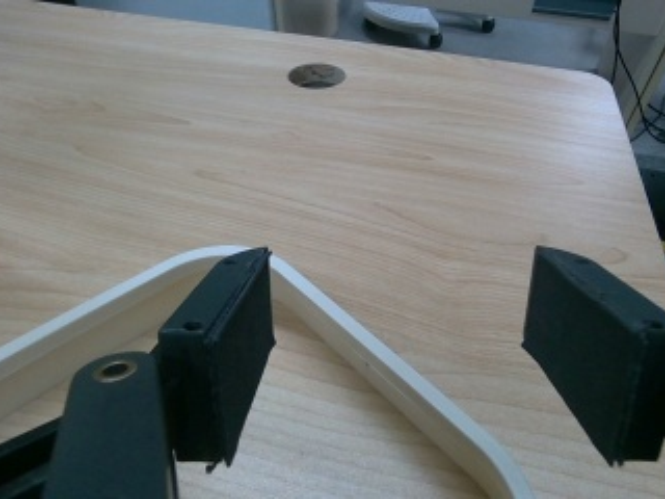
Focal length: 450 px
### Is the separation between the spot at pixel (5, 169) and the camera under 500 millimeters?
Yes

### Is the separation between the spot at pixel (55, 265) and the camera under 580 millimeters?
Yes

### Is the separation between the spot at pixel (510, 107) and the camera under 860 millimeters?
Yes

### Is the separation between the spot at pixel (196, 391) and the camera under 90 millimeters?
Yes

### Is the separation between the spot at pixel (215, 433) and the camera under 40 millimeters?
No

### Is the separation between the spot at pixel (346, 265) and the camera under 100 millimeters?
No

